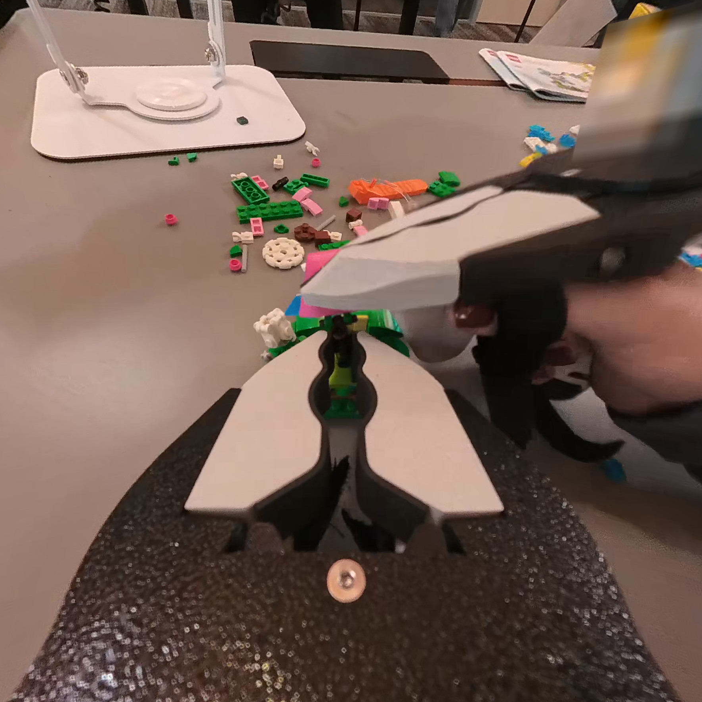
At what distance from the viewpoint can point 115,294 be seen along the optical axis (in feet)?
0.621

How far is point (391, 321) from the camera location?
0.151 m

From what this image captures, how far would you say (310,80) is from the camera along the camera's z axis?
384 mm

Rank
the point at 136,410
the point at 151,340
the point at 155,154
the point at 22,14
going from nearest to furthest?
the point at 136,410 → the point at 151,340 → the point at 155,154 → the point at 22,14

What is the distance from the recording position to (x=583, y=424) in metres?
0.184

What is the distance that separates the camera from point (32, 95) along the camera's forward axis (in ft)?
0.961

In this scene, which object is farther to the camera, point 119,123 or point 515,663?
point 119,123

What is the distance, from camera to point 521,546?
0.189ft

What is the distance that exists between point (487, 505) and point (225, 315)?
173 mm

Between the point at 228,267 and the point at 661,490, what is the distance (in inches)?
10.98

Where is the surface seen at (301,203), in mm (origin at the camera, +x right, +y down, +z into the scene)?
(-40, -116, 253)

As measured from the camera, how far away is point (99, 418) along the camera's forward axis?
15.0 cm

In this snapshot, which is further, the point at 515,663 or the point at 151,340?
the point at 151,340

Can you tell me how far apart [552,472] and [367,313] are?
4.99 inches

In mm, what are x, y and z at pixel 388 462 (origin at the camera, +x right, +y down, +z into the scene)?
(8, 26, 73)

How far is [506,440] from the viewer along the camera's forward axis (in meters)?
0.080

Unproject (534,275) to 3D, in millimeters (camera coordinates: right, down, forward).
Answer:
(51, -21, 92)

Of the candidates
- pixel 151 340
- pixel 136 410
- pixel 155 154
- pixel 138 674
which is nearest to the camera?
pixel 138 674

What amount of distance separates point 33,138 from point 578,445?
1.455ft

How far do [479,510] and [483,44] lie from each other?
0.735 metres

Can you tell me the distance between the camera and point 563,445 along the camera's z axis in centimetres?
17.4

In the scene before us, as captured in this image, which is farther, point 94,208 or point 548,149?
point 548,149

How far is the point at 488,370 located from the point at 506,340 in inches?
0.81
